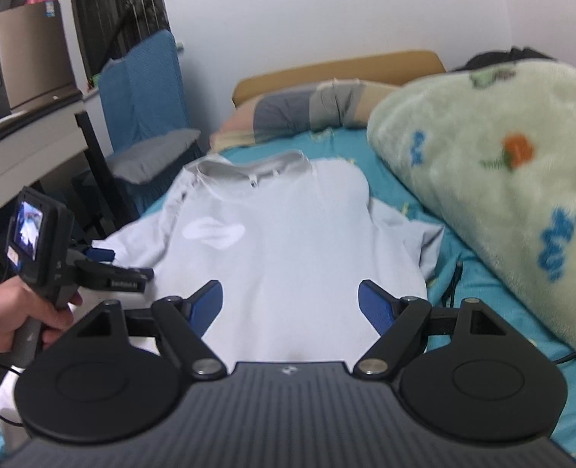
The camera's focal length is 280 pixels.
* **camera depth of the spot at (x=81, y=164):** 1.21 m
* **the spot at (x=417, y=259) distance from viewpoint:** 0.27 m
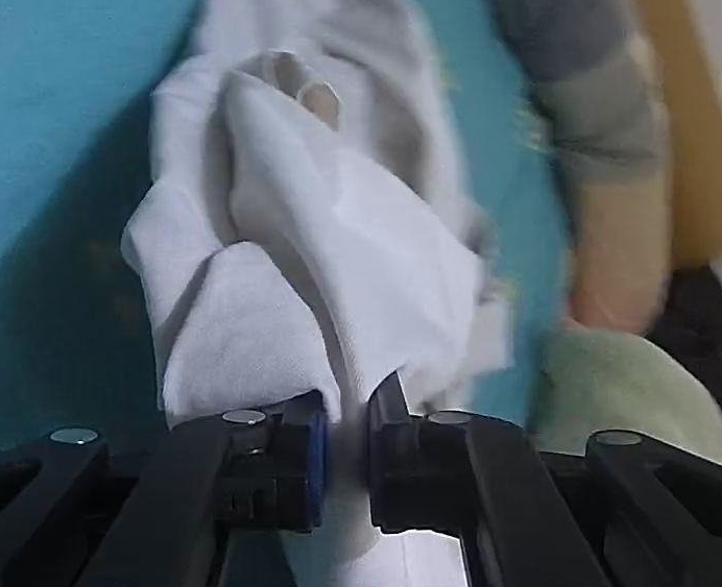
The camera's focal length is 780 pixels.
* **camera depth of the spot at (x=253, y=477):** 0.10 m
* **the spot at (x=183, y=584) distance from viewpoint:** 0.07 m
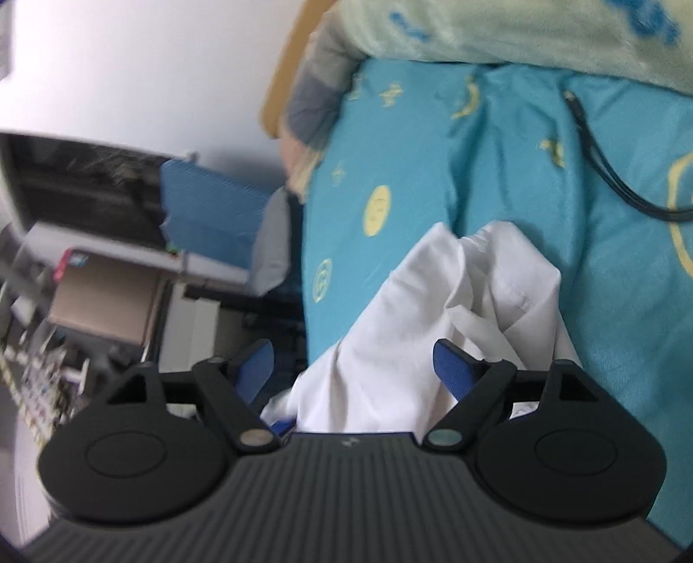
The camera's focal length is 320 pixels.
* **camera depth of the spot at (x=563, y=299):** 0.17 m
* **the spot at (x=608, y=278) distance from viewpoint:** 0.15 m
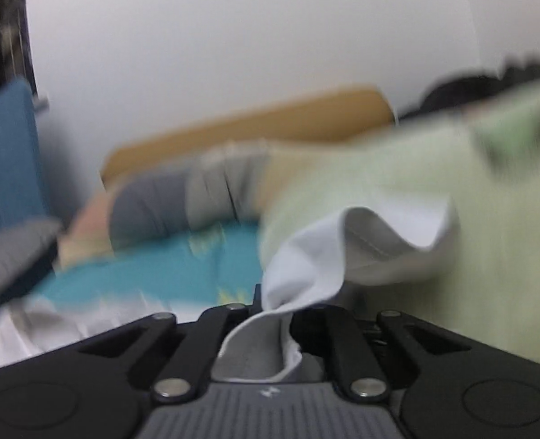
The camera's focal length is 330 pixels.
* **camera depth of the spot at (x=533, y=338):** 0.09 m
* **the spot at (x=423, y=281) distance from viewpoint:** 0.13 m
